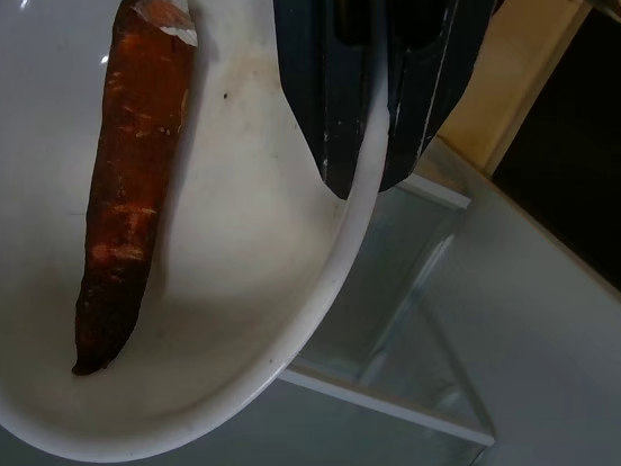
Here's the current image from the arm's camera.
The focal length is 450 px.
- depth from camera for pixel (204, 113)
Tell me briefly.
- Close to 15.0 cm.
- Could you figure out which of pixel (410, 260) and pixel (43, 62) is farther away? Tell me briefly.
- I'd go with pixel (410, 260).
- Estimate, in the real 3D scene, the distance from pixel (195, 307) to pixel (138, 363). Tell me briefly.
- Roughly 2.2 cm.
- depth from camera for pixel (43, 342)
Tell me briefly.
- That's 13.8 cm.
